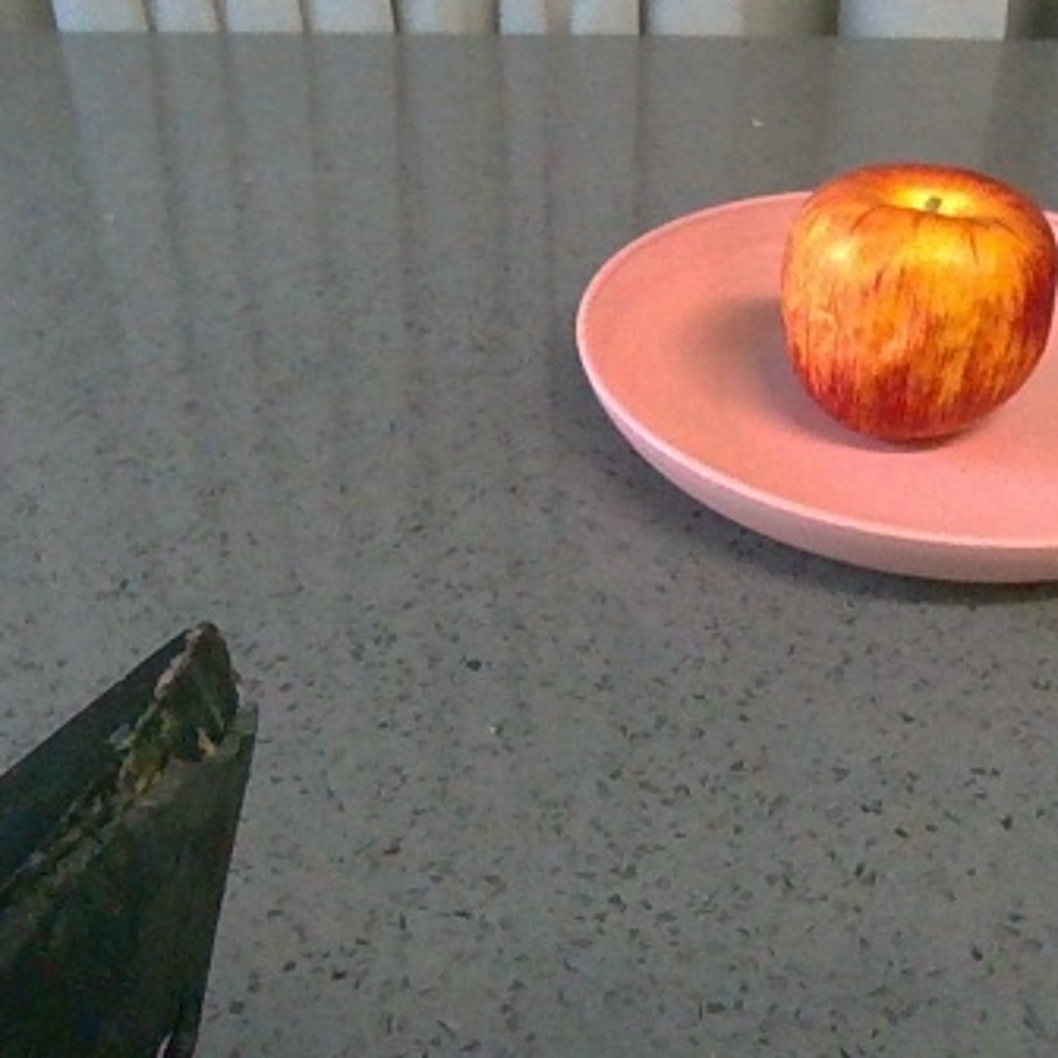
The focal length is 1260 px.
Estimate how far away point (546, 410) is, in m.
0.35
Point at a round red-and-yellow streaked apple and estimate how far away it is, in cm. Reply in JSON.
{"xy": [921, 266], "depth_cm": 29.3}
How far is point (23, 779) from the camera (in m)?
0.08
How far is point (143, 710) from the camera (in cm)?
8.4
